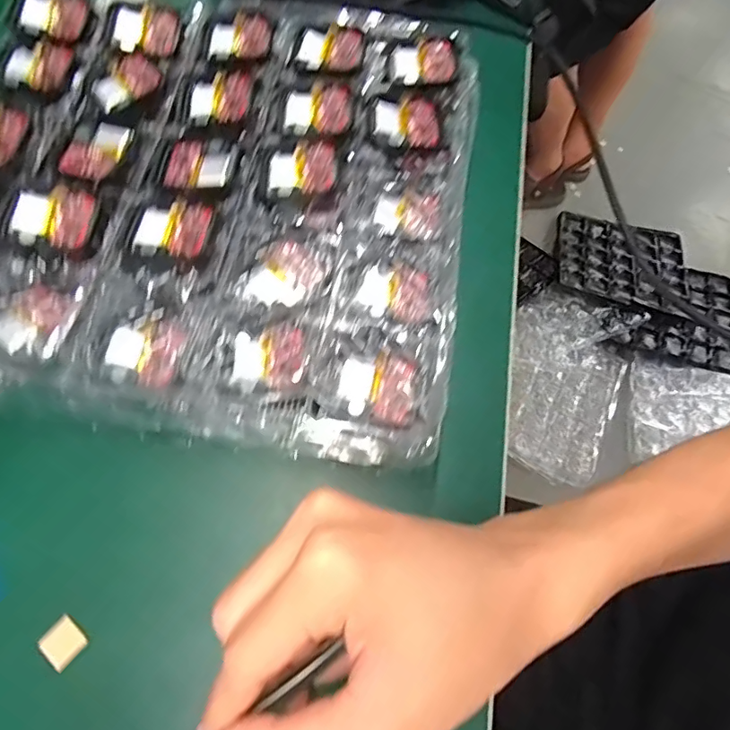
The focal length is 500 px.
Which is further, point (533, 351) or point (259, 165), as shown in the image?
point (533, 351)

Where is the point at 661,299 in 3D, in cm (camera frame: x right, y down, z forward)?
(63.6, -14.1, 107.8)

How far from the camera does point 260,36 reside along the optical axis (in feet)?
0.992

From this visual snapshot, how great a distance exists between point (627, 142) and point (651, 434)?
79.5 cm

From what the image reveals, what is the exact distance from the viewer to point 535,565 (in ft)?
0.641

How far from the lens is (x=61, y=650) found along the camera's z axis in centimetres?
22.3

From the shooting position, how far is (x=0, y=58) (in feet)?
0.946

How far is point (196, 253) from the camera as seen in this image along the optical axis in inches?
9.48

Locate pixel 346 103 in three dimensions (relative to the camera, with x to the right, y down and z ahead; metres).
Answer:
(-0.010, -0.146, 0.281)

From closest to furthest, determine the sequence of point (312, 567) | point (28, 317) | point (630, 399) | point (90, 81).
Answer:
point (312, 567), point (28, 317), point (90, 81), point (630, 399)

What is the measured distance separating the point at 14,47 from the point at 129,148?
10.4 centimetres

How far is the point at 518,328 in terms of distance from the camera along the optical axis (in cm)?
104.2

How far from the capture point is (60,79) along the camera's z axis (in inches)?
11.19

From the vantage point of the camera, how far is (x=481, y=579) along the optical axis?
7.24 inches

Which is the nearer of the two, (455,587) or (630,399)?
(455,587)

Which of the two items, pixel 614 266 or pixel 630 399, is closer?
pixel 630 399

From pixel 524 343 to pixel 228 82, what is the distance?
0.858m

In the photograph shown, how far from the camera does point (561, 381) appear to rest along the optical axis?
101.1cm

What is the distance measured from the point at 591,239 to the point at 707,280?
0.260 meters

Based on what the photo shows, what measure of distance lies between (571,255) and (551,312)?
0.170 m

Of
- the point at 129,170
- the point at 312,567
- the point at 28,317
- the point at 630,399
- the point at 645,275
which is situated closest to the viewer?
the point at 312,567

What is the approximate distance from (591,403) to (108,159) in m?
0.959

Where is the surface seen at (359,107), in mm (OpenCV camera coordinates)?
(-3, -144, 281)
